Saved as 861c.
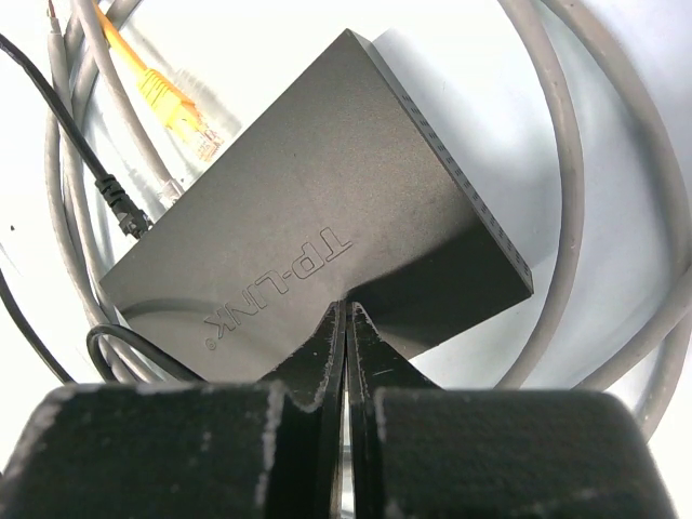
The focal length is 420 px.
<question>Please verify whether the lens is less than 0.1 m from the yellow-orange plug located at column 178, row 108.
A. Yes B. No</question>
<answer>B</answer>
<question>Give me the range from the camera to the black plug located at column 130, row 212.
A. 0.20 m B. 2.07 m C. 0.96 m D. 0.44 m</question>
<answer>A</answer>
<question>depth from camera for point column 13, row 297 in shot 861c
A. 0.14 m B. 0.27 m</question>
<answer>B</answer>
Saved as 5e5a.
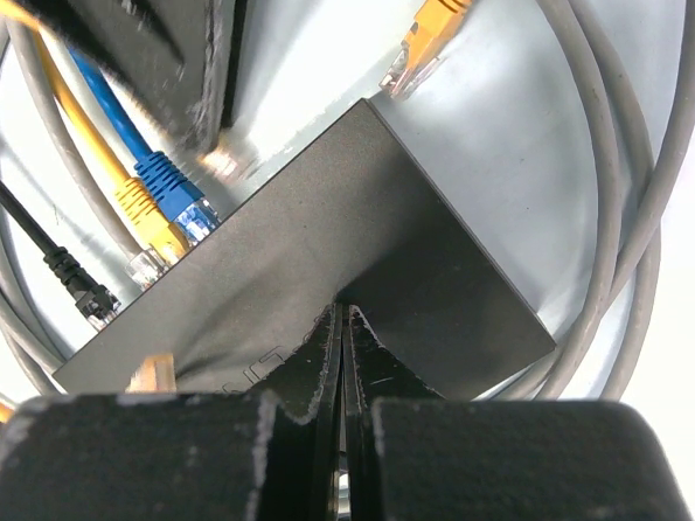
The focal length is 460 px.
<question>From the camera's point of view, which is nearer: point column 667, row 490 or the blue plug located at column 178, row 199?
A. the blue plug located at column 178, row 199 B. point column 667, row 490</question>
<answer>B</answer>
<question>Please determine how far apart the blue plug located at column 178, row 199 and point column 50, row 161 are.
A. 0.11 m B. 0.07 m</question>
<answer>B</answer>
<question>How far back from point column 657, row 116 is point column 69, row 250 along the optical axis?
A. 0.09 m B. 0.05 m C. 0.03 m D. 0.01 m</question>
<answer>B</answer>
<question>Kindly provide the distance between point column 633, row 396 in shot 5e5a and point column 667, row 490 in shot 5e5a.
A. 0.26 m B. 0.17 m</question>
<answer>B</answer>
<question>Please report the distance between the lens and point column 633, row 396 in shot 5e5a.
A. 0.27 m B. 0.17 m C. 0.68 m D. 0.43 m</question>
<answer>B</answer>
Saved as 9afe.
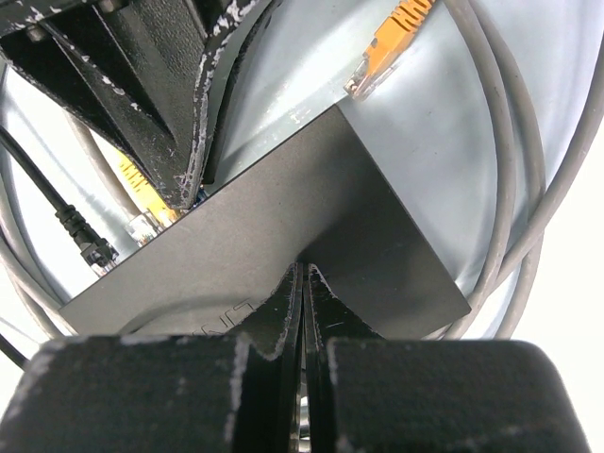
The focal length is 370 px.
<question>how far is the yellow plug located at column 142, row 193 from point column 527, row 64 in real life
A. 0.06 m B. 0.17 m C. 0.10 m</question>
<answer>B</answer>
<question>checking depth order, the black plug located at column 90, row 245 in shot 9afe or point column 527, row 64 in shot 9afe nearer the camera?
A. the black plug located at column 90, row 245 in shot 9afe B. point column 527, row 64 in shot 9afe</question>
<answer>B</answer>
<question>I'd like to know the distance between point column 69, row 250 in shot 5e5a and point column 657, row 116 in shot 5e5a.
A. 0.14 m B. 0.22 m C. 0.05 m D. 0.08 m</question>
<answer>B</answer>
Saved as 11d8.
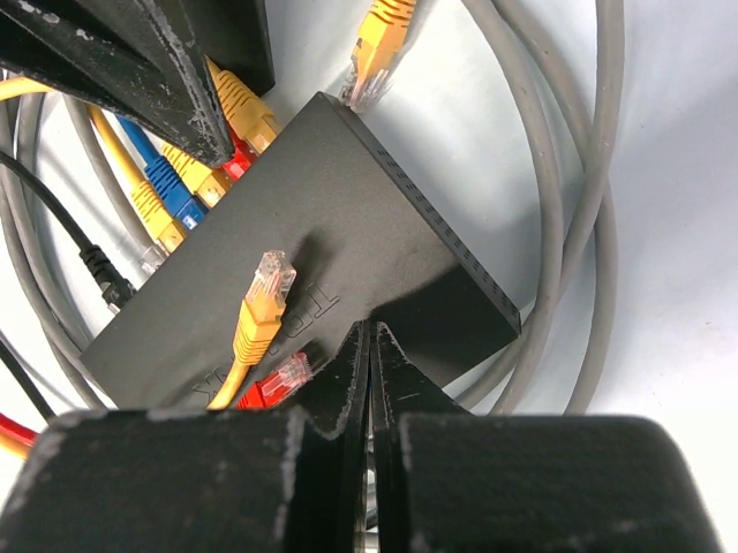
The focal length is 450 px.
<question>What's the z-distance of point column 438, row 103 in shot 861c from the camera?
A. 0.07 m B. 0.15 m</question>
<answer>B</answer>
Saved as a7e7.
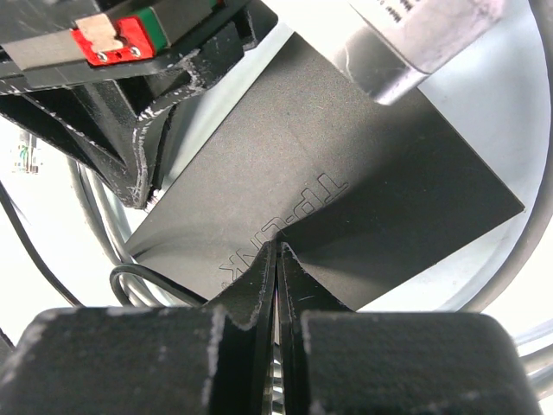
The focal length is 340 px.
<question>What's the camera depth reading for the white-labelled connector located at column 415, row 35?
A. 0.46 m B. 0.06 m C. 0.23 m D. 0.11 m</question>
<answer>B</answer>
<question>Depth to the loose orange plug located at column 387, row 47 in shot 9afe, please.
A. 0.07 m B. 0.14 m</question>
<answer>B</answer>
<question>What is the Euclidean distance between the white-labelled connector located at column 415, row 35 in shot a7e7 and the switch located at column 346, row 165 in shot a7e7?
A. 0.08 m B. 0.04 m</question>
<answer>A</answer>
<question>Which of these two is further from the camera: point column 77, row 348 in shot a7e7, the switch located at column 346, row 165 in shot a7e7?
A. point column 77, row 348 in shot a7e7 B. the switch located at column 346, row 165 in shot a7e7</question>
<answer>B</answer>
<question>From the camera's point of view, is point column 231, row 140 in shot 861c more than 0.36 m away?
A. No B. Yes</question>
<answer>A</answer>
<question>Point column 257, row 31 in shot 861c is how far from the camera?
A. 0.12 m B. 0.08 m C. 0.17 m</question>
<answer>C</answer>
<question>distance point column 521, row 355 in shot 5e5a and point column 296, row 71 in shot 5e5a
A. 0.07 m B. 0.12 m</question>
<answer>B</answer>
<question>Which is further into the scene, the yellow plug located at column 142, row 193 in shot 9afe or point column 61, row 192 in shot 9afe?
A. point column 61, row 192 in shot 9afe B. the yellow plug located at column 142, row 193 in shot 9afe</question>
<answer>A</answer>
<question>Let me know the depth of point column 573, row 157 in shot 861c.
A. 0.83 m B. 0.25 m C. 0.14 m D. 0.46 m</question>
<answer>C</answer>
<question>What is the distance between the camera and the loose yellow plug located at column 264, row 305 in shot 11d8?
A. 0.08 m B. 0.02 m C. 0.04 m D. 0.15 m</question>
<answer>D</answer>
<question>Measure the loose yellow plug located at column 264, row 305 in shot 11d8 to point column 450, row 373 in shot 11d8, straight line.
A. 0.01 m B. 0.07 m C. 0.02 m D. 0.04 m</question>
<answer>B</answer>
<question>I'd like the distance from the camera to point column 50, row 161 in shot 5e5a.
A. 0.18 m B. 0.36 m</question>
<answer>A</answer>
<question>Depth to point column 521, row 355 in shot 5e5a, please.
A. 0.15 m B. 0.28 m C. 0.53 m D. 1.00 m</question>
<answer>A</answer>
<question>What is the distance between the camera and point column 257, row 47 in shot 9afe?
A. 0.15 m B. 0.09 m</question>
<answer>A</answer>
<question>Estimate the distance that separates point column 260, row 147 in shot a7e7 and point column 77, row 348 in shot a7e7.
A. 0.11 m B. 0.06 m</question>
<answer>A</answer>
